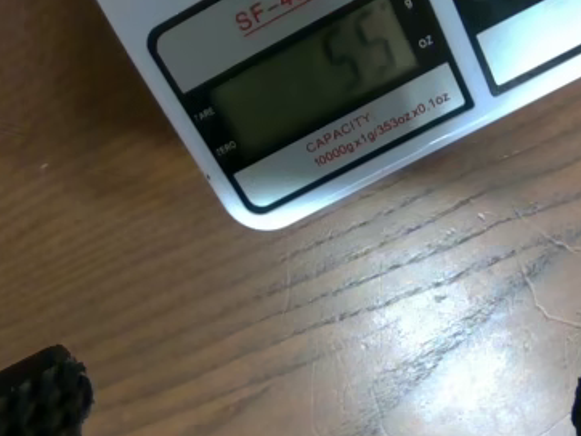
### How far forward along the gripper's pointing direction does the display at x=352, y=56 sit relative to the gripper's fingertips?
0.067 m.

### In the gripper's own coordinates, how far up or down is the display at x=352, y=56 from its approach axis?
0.046 m up.

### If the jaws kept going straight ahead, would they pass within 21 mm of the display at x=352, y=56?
No.

